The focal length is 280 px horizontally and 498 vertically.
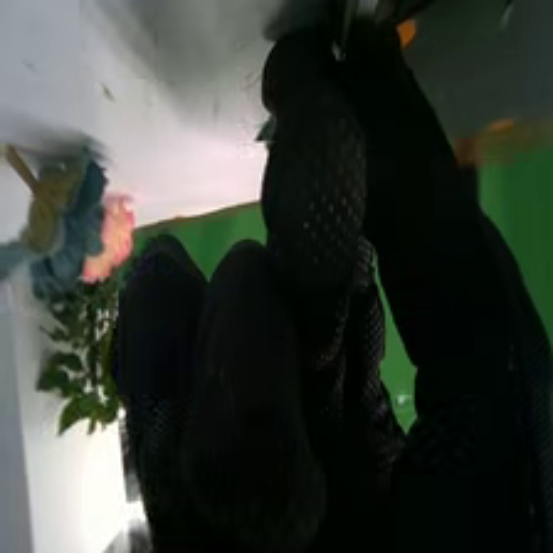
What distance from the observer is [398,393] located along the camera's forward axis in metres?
1.228

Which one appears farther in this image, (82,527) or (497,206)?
(82,527)

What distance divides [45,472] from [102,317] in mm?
955

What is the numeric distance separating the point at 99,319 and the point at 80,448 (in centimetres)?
94.0

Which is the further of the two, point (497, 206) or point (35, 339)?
point (35, 339)

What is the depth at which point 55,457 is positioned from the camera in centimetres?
276.6

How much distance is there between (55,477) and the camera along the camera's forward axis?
276.5cm

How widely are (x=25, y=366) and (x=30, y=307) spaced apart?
0.301 meters

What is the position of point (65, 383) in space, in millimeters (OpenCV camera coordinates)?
(-2098, 604, 2711)

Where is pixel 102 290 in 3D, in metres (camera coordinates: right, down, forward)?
(-1.765, 0.087, 2.766)

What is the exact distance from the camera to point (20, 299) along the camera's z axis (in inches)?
96.76

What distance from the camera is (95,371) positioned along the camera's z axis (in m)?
2.822

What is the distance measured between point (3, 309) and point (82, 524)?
1571 mm

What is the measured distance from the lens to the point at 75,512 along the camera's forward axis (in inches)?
117.92

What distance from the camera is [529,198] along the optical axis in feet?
3.695

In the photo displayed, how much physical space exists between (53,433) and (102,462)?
0.777 metres

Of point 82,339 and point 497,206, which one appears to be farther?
point 82,339

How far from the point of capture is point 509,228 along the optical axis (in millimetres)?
1146

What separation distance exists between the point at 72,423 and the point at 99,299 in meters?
0.759

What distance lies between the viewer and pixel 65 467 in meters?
2.877

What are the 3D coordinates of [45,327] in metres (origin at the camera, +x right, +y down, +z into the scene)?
(-2.243, 0.284, 2.654)
